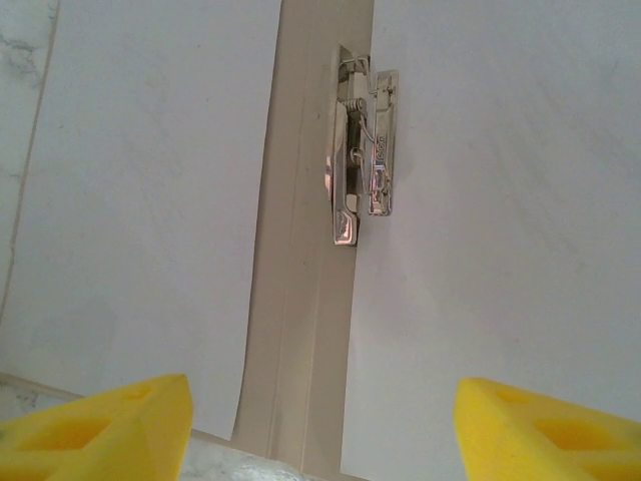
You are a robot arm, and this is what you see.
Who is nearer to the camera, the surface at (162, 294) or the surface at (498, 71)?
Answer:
The surface at (498, 71)
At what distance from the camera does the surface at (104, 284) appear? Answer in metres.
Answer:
Approx. 0.251 m
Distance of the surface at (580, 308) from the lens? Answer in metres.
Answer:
Approx. 0.149 m
